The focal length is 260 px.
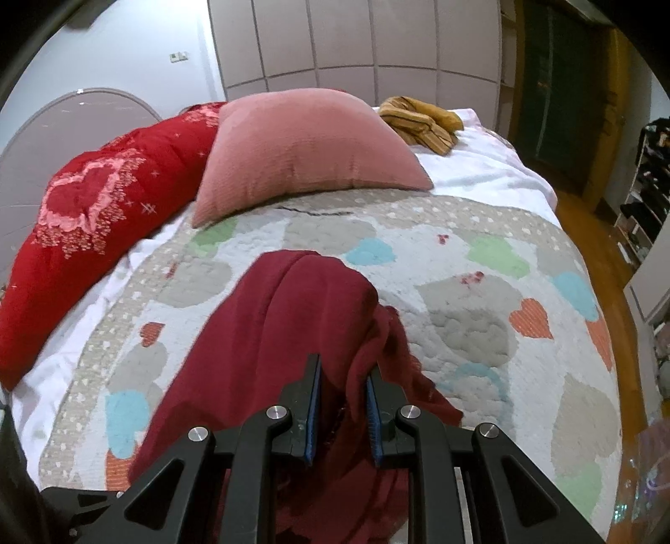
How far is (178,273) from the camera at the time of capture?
0.341 m

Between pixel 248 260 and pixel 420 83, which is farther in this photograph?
pixel 420 83

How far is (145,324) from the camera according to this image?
11.34 inches

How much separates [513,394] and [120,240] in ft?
2.118

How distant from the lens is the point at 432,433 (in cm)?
6.5

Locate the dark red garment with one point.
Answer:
[285, 318]

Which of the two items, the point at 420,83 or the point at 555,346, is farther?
the point at 420,83

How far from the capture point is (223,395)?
0.144m

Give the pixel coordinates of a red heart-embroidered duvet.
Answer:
(92, 218)

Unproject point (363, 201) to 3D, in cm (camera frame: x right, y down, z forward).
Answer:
(4.4, -15.2, 39.2)

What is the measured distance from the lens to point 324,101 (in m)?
0.370

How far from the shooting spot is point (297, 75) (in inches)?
52.98

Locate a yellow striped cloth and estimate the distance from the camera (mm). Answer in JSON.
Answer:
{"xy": [419, 119], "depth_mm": 510}

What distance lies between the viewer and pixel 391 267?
299 millimetres

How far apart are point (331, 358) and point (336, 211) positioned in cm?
30.8

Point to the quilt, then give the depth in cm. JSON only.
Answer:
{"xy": [461, 293], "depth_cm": 26.2}

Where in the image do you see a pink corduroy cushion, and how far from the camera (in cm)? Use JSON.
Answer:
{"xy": [310, 147], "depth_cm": 34.7}

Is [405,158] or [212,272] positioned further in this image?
[405,158]

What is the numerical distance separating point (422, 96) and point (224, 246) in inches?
68.29

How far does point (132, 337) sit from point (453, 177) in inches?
24.47

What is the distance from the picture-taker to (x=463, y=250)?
307mm

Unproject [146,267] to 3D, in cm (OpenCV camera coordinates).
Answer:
(-32.0, -5.0, 35.0)
